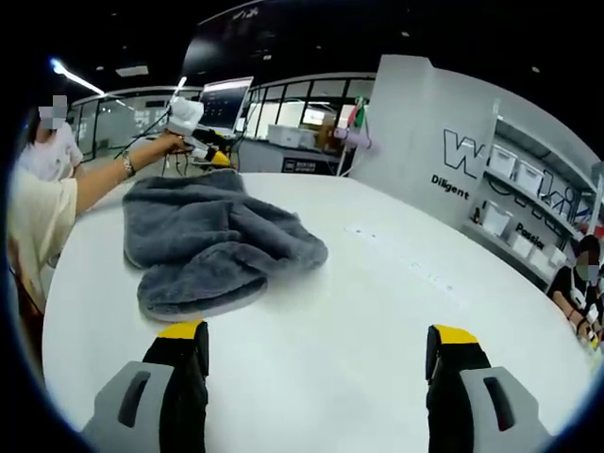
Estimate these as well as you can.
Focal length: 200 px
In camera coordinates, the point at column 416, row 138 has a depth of 2.12 m.
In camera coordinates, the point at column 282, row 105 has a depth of 4.68 m.
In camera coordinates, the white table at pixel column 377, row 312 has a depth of 0.22 m.
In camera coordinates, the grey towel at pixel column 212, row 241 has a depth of 0.20 m.
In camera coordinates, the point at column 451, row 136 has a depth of 1.82 m.
